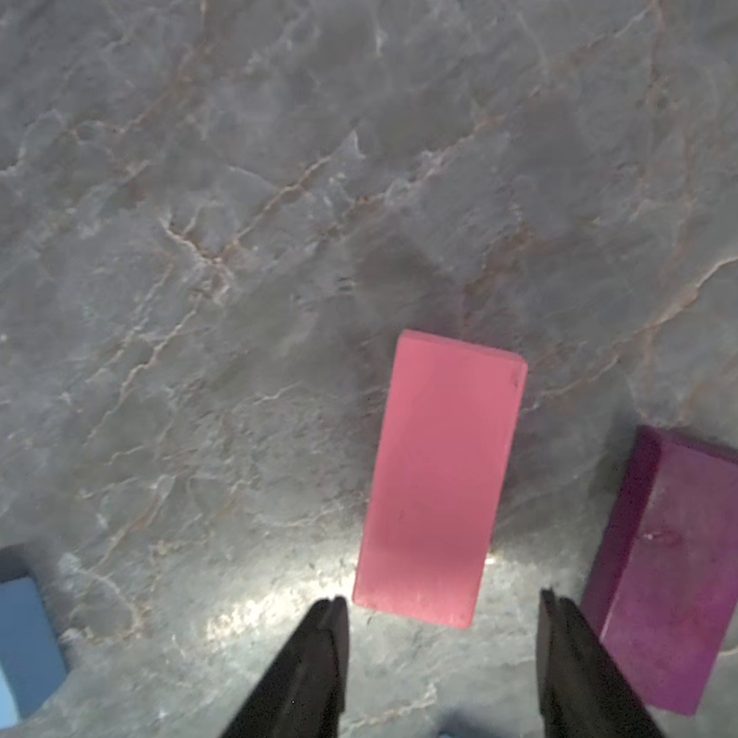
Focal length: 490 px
how far do I still have to push forward to be even with the dark purple block @ x=683, y=570
Report lengths in cm. Use a full sentence.

Depth-wise, along the approach, the dark purple block @ x=683, y=570 lies in front of the fingers by 1.9 centimeters.

Exercise: find the lateral displacement from the fingertips to the dark purple block @ x=683, y=570. Report lengths in cm. Use a full sentence.

The left/right displacement of the dark purple block @ x=683, y=570 relative to the tool tip is 5.6 centimeters right.

